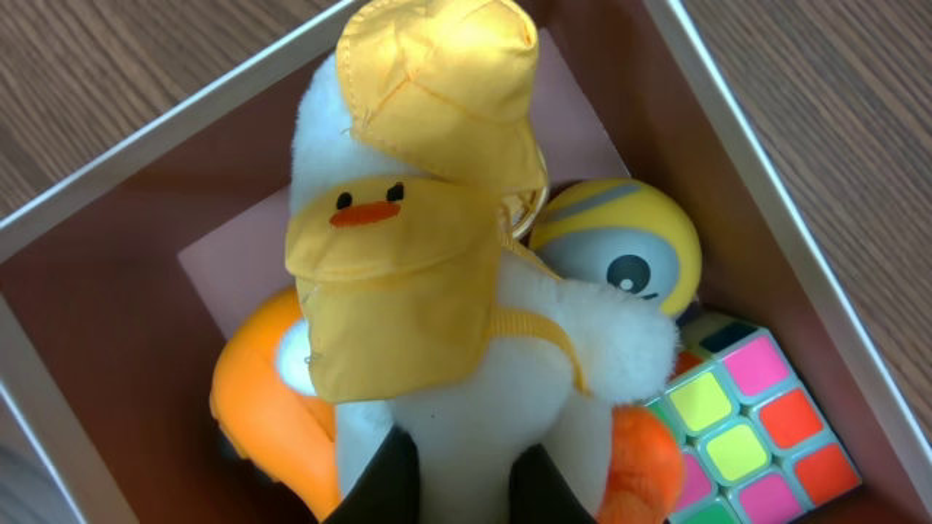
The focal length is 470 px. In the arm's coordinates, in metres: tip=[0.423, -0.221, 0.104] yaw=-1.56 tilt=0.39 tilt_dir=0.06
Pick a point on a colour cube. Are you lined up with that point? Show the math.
Colour cube: pixel (768, 463)
Where the gripper would land: (463, 430)
Error right in the picture ≈ 0.090 m
Error up in the picture ≈ -0.028 m
Picture right, in the arm's axes = (cos(yaw), sin(yaw)) = (cos(-1.56), sin(-1.56)) = (0.011, -1.000)
Picture up, in the arm's axes = (-sin(yaw), cos(yaw)) = (1.000, 0.011)
Move = error right × picture right + error up × picture up = 0.090 × (0.011, -1.000) + (-0.028) × (1.000, 0.011) = (-0.027, -0.090) m
Goal = tip + move = (0.423, -0.221) + (-0.027, -0.090) = (0.396, -0.311) m
Length of the move = √((-0.027)² + (-0.090)²) = 0.094 m
Lined up (within 0.02 m)? 0.094 ≥ 0.02, so no
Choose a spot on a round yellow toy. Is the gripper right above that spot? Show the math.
Round yellow toy: pixel (613, 235)
Where the gripper would land: (463, 430)
Error right in the picture ≈ 0.043 m
Error up in the picture ≈ 0.040 m
Picture right, in the arm's axes = (cos(yaw), sin(yaw)) = (cos(-1.56), sin(-1.56)) = (0.011, -1.000)
Picture up, in the arm's axes = (-sin(yaw), cos(yaw)) = (1.000, 0.011)
Move = error right × picture right + error up × picture up = 0.043 × (0.011, -1.000) + 0.040 × (1.000, 0.011) = (0.040, -0.043) m
Goal = tip + move = (0.423, -0.221) + (0.040, -0.043) = (0.463, -0.264) m
Length of the move = √(0.040² + (-0.043)²) = 0.059 m
Lined up (within 0.02 m)? 0.059 ≥ 0.02, so no
